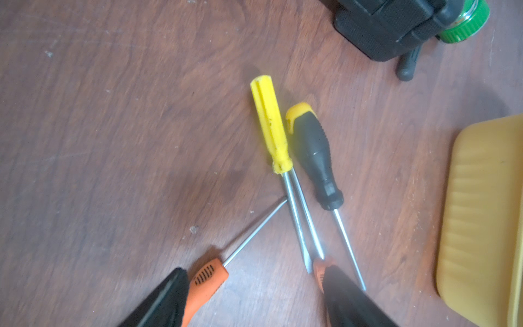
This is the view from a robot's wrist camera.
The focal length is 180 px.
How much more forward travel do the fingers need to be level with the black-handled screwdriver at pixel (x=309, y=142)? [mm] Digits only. 71
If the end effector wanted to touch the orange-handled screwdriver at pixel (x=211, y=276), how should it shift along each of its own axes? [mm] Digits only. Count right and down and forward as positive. -32, 30, 18
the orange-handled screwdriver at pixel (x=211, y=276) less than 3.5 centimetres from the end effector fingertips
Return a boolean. false
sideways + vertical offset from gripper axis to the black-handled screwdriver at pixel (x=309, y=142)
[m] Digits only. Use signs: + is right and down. 0.040, -0.041
